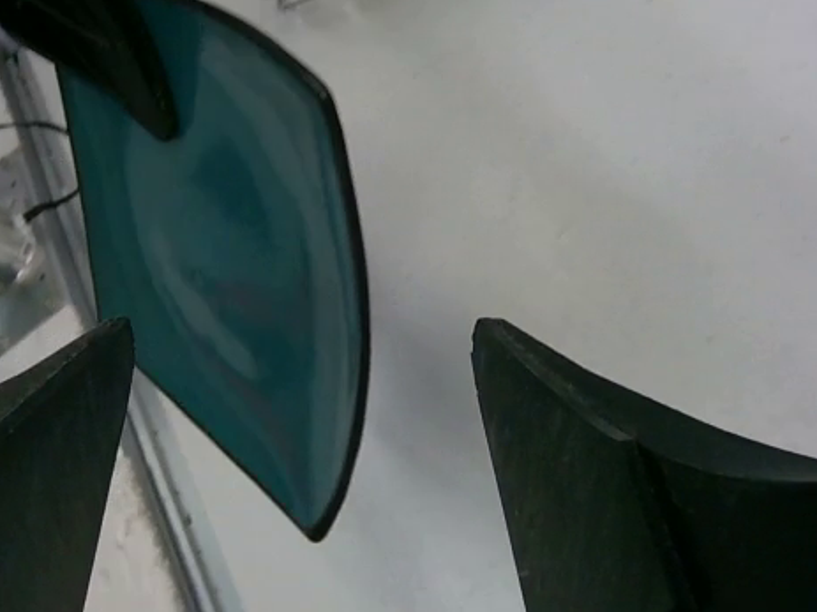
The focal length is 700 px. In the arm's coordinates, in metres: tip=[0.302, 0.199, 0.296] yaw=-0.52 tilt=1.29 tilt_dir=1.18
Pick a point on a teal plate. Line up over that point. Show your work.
Teal plate: at (226, 238)
Going straight down, the gripper lands at: (523, 461)
Error right in the image ≈ -0.059 m
Error up in the image ≈ 0.059 m
Image right, in the arm's axes = (cos(yaw), sin(yaw)) = (cos(-0.52), sin(-0.52)) = (0.868, -0.497)
Image up, in the arm's axes = (-sin(yaw), cos(yaw)) = (0.497, 0.868)
Move = error right · image right + error up · image up = -0.059 · (0.868, -0.497) + 0.059 · (0.497, 0.868) = (-0.022, 0.081) m
New position = tip + move = (0.302, 0.199) + (-0.022, 0.081) = (0.280, 0.280) m
Distance to move = √((-0.022)² + 0.081²) = 0.084 m
Lined up before the move (within 0.02 m)? 0.084 ≥ 0.02, so no
